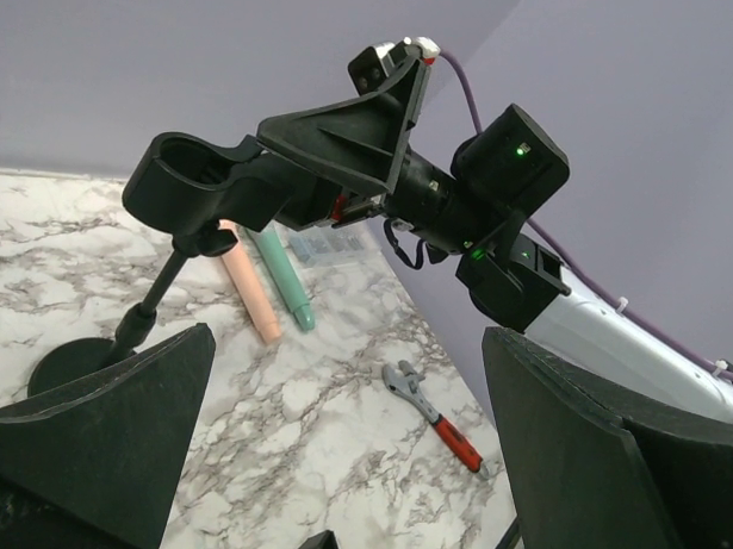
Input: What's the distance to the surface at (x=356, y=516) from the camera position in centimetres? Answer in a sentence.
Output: In this image, the depth of the surface at (x=356, y=516) is roughly 57.5cm.
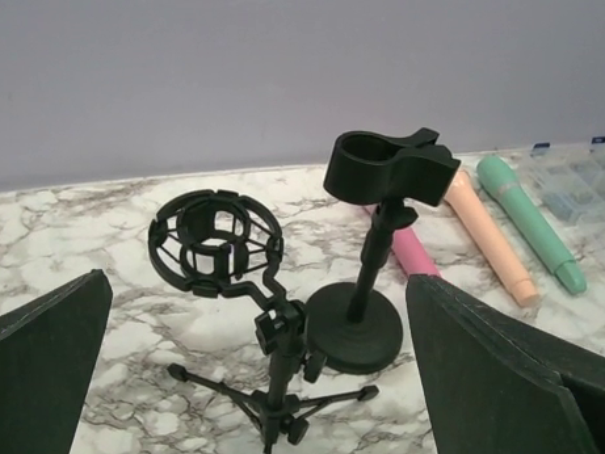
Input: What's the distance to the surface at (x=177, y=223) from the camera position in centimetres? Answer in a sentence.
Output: In this image, the depth of the surface at (x=177, y=223) is roughly 34.8cm.
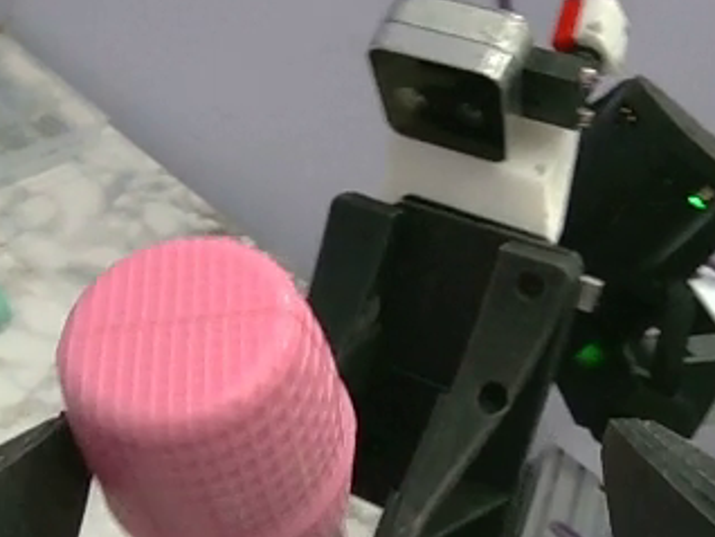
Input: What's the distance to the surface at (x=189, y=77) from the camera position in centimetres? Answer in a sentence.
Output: In this image, the depth of the surface at (x=189, y=77) is roughly 92.4cm.
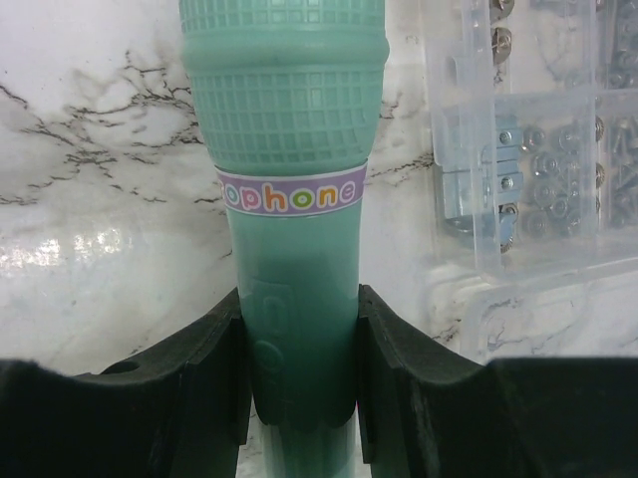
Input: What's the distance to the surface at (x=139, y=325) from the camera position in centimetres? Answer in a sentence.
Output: In this image, the depth of the surface at (x=139, y=325) is roughly 14.4cm.
